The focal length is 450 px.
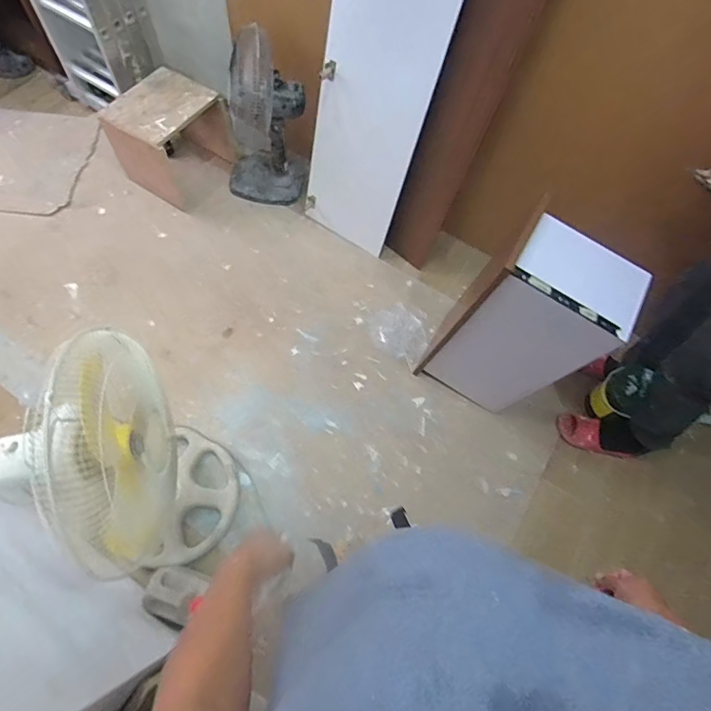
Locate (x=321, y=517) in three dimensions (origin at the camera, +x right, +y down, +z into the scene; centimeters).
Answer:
(-11.0, 51.9, 145.2)

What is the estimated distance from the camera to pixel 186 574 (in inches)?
47.59

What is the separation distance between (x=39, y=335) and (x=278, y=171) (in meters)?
1.15

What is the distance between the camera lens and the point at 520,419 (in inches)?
66.02

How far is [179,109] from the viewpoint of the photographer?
1677 mm

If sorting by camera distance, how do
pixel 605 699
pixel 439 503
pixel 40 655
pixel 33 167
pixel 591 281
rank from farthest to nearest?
pixel 33 167 > pixel 439 503 > pixel 591 281 > pixel 40 655 > pixel 605 699

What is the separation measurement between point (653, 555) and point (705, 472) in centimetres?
36.0

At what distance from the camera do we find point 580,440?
165.2cm

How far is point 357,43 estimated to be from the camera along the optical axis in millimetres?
1356

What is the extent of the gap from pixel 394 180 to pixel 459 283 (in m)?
0.52

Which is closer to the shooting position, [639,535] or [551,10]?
[551,10]

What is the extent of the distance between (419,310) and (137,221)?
1.24 metres

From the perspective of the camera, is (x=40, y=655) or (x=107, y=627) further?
(x=107, y=627)

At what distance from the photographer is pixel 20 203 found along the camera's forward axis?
1.90 meters

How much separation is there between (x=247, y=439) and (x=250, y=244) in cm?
83.2

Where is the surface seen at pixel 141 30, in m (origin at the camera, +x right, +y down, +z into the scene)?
(-0.840, -1.274, 1.738)

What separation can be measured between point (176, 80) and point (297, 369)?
1257 millimetres

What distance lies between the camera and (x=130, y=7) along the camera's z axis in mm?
1655

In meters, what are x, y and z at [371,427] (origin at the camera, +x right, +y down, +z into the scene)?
(0.057, 0.256, 1.618)

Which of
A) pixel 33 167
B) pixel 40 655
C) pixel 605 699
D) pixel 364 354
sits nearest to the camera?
pixel 605 699

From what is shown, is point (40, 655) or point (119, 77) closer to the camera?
point (40, 655)

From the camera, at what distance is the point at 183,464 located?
1.45 meters

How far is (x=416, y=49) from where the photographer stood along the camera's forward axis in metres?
1.29
